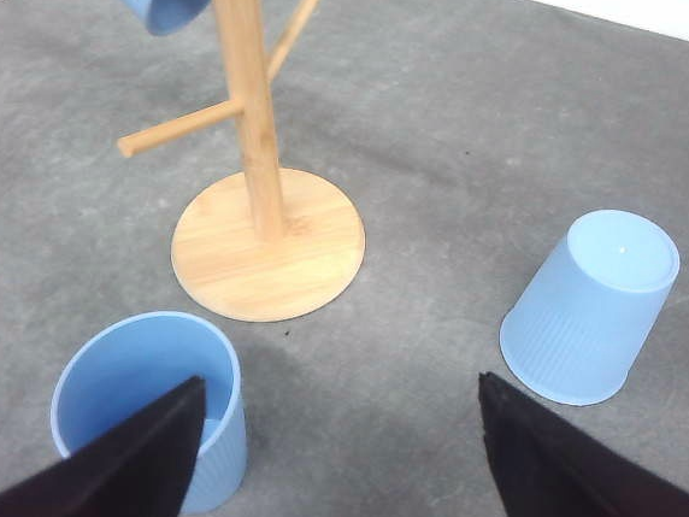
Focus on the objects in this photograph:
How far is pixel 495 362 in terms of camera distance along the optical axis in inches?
14.67

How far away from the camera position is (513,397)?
0.366 feet

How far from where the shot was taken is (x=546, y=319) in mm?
324

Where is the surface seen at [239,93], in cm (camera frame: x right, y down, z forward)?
(-5.8, -9.1, 30.3)

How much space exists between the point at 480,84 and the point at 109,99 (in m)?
0.380

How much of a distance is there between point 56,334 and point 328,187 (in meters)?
0.235

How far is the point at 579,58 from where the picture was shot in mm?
588

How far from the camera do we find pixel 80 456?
0.088m

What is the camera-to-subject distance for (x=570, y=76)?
0.570 meters

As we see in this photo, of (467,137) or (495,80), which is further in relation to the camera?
(495,80)

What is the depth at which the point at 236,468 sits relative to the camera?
300mm

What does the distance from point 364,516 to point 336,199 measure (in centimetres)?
24.1

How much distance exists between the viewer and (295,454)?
0.335 meters

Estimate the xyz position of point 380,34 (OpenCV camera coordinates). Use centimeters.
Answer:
(4.0, -25.6, 62.6)

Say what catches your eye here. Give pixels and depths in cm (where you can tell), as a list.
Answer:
- inverted cup (590,306): 29.3 cm
- upright cup (152,397)

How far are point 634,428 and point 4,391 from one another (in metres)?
0.409

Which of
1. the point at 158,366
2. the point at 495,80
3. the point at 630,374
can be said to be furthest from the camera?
the point at 495,80
